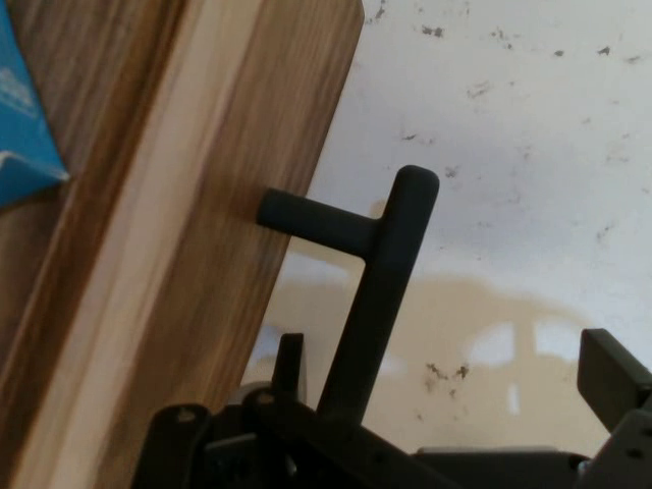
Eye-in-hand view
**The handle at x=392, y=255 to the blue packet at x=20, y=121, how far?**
4.5 in.

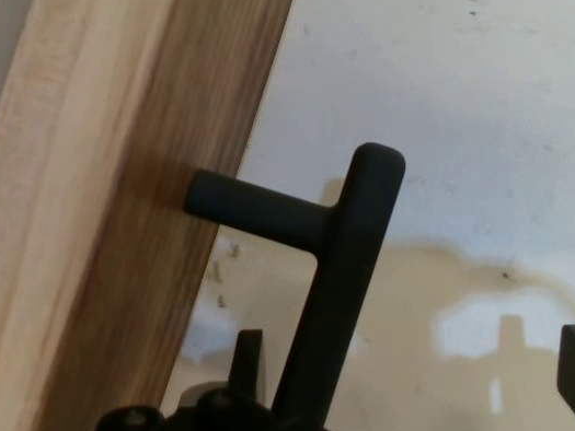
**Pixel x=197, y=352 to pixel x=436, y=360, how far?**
3.5 in.

